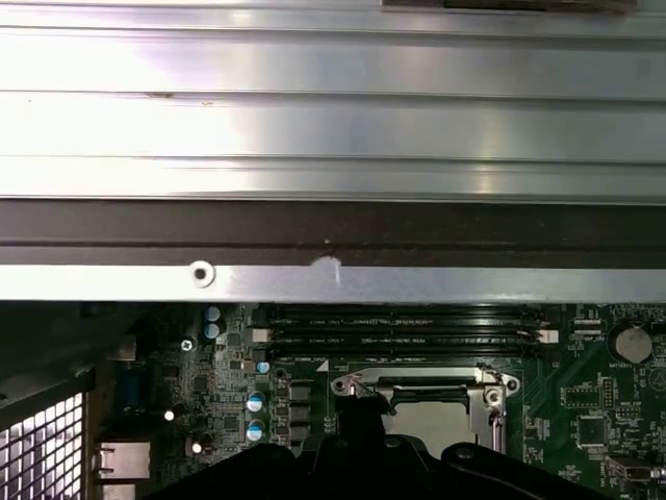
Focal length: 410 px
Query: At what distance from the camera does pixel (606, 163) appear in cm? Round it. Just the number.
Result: 25
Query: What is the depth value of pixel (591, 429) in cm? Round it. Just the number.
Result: 22
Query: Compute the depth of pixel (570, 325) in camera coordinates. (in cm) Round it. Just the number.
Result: 23
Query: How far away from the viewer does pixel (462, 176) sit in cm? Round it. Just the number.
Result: 25
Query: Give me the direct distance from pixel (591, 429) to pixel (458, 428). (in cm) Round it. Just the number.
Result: 8
